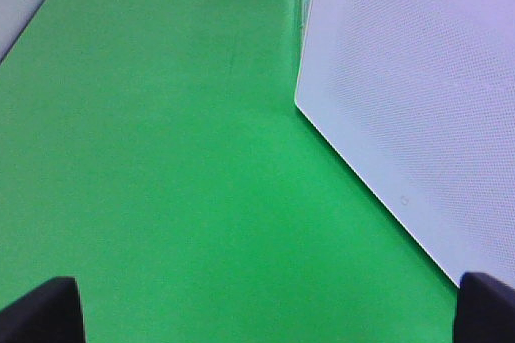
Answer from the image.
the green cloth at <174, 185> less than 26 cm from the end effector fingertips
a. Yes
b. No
b.
